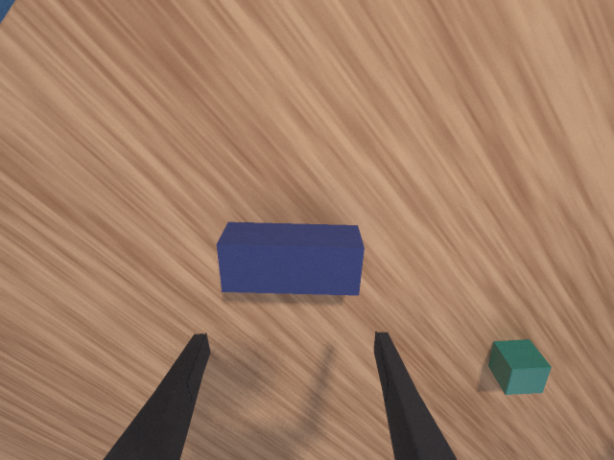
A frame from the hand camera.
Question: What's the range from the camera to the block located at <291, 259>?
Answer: 17.4 cm

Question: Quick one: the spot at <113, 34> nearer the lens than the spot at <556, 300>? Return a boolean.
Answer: true

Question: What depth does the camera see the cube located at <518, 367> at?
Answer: 21.3 cm

